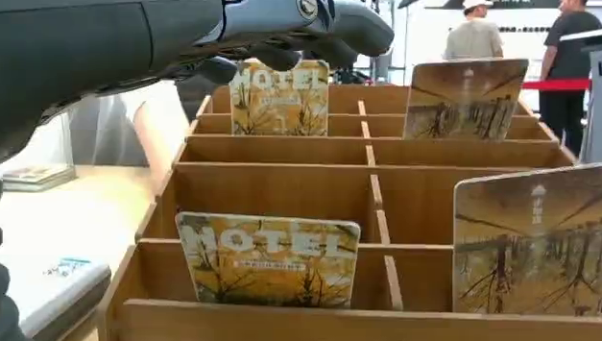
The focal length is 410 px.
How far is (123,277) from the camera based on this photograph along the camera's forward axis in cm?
12.2

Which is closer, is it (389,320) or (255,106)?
(389,320)

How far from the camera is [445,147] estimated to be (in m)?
0.179

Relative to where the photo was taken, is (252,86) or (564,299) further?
(252,86)

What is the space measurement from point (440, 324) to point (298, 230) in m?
0.048

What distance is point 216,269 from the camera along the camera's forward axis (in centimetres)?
11.2

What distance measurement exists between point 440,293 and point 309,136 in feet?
0.274

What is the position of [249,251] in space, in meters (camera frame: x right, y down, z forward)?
(-0.014, 0.021, 0.106)

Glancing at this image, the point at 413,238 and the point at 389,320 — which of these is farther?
the point at 413,238

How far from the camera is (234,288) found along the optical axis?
11.8 centimetres

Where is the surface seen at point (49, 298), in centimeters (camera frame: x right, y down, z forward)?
(-11.6, 5.9, 18.4)

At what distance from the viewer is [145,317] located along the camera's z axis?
11.5 centimetres

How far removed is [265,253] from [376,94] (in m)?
0.133

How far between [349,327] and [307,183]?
2.62 inches

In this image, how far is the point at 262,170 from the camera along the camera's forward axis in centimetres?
16.6

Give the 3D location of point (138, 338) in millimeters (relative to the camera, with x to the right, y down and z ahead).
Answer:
(-47, 49, 117)

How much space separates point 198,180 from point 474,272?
10.7 cm

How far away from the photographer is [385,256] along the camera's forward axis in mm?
130

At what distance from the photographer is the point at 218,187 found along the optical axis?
16.8 centimetres

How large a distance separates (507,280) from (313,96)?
0.347ft

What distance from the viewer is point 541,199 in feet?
0.369
